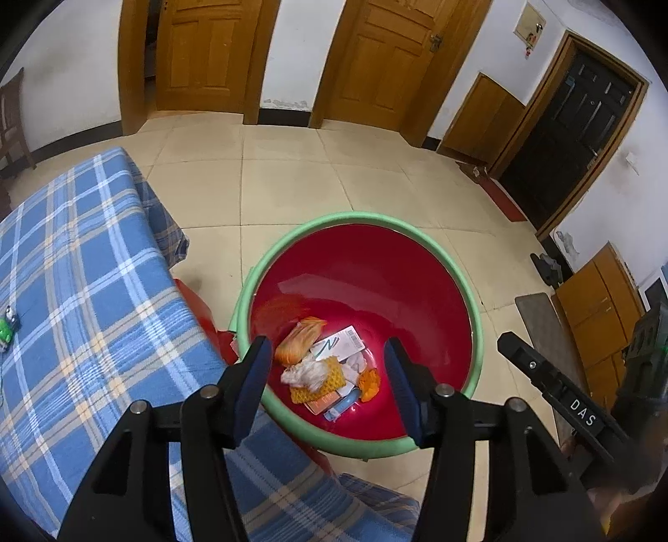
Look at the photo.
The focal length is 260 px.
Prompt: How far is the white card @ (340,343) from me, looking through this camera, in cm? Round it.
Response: 43 centimeters

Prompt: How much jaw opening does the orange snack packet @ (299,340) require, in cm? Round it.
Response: 4 centimeters

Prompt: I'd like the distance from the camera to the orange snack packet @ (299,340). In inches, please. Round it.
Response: 15 inches

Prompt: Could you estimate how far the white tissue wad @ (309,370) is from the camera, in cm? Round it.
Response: 34 centimeters

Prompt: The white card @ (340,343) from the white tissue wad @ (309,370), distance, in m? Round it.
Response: 0.11 meters

